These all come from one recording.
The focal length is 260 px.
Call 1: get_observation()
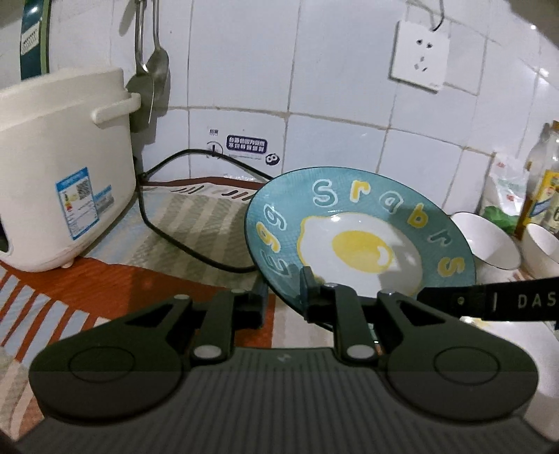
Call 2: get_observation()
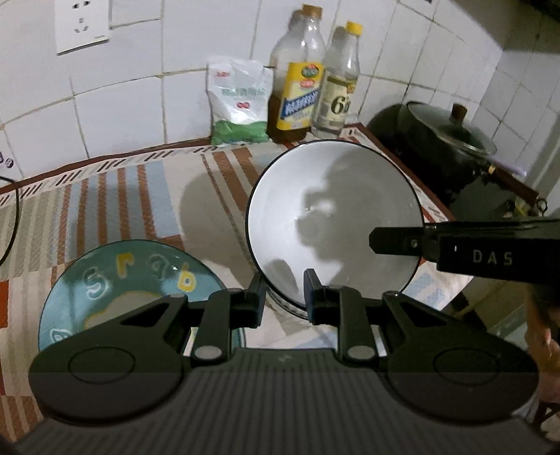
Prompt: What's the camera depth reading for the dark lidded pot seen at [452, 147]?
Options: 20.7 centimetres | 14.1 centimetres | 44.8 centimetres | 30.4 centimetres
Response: 44.8 centimetres

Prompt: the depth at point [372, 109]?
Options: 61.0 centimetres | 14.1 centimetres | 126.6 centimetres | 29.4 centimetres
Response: 61.0 centimetres

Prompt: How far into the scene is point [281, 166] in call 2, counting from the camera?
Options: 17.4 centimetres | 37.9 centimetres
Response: 17.4 centimetres

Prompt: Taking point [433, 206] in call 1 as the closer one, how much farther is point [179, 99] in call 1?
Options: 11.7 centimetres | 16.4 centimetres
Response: 11.7 centimetres

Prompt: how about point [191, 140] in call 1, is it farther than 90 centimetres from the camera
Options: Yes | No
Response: No

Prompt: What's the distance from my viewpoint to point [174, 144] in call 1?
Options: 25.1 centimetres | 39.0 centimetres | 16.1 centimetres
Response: 39.0 centimetres

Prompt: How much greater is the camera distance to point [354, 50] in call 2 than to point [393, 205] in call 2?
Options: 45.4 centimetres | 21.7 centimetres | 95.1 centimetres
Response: 21.7 centimetres

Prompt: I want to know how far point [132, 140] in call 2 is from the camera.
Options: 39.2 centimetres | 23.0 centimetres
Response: 39.2 centimetres

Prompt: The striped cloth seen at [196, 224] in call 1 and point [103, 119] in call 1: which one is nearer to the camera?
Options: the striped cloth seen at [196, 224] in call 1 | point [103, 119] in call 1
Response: point [103, 119] in call 1

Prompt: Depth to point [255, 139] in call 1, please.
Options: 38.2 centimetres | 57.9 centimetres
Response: 38.2 centimetres

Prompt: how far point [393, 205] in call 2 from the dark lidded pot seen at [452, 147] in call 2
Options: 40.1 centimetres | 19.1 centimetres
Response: 40.1 centimetres

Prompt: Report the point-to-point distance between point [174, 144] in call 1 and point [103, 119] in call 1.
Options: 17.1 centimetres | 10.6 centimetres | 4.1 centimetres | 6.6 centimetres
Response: 17.1 centimetres

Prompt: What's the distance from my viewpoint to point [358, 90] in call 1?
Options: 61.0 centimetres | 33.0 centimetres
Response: 33.0 centimetres

